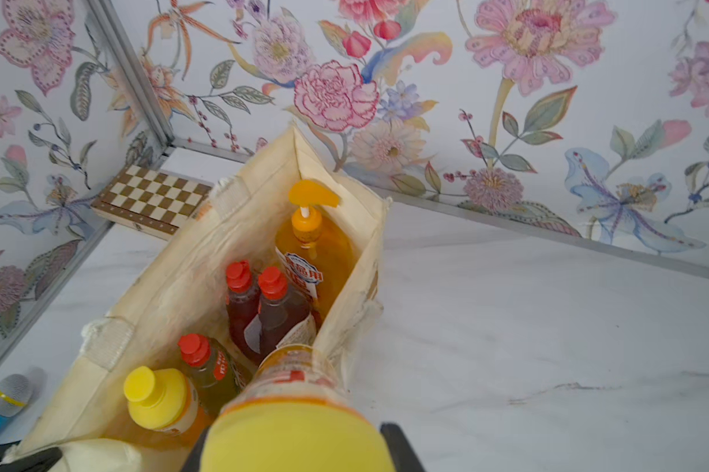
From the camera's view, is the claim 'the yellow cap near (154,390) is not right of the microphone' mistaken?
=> yes
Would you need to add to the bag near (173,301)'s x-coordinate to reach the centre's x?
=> yes
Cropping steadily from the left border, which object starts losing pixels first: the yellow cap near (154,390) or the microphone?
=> the microphone
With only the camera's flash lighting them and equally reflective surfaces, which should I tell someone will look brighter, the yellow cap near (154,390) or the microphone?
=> the yellow cap
